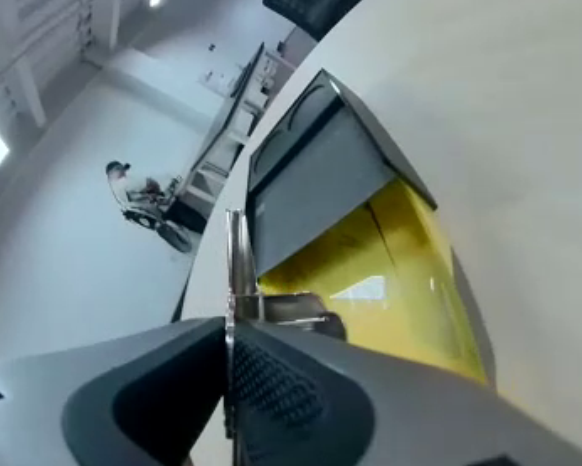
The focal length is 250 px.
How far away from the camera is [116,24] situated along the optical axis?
2064 mm

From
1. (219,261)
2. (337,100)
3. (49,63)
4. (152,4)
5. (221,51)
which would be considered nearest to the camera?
(337,100)

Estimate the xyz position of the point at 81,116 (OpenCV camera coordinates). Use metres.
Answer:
(-2.635, -1.424, 2.261)

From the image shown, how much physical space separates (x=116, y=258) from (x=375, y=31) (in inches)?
119.86

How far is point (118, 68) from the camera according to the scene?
246.8cm

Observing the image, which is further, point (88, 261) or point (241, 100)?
point (88, 261)

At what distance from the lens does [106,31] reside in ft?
6.756

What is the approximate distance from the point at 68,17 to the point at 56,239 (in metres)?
2.551

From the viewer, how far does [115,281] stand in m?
2.408

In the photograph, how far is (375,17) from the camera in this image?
0.409 meters

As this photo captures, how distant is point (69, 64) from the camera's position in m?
2.046

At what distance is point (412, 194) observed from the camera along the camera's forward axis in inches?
7.95

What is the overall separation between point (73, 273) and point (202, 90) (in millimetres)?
3142

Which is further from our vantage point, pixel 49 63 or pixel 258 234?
pixel 49 63

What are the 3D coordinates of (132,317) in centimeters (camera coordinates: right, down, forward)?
(-172.7, 103.1, 248.1)

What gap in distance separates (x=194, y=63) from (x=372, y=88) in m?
4.246

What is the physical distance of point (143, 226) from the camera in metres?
2.375

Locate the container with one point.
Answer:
(406, 264)
